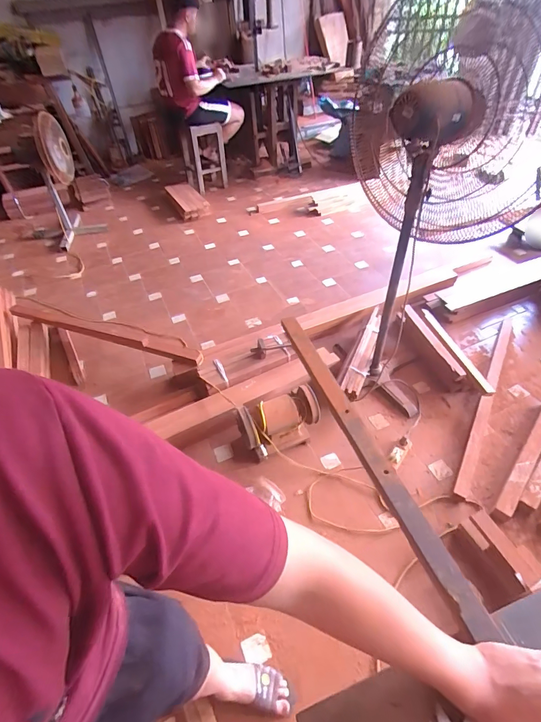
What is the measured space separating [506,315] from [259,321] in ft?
4.72

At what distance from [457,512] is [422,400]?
0.54 metres

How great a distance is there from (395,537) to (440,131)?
1.31m

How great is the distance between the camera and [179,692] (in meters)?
0.58

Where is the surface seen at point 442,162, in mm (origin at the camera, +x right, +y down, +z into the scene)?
(569, -654, 1230)

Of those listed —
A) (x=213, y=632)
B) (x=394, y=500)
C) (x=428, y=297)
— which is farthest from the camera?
(x=428, y=297)

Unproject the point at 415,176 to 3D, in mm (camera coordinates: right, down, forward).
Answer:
(467, -597, 1203)

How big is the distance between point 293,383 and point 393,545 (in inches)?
28.68

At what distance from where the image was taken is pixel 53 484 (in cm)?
16.2

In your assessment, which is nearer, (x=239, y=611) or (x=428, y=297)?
(x=239, y=611)

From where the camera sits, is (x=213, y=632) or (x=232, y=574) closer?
(x=232, y=574)

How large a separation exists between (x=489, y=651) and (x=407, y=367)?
1554 mm

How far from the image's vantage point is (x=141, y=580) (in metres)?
0.24

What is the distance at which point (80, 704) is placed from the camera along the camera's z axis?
1.370 feet

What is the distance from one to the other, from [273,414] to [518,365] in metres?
1.34

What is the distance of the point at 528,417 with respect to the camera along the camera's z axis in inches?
64.70

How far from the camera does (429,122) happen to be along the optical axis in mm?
1095

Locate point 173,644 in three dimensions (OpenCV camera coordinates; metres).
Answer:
(-0.148, 0.432, 0.569)

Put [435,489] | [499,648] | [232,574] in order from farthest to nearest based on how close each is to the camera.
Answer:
[435,489] → [499,648] → [232,574]

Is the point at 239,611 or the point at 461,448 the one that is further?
the point at 461,448

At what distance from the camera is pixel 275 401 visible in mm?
1451

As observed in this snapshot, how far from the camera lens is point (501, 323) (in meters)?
2.11

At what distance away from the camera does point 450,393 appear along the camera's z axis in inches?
68.88
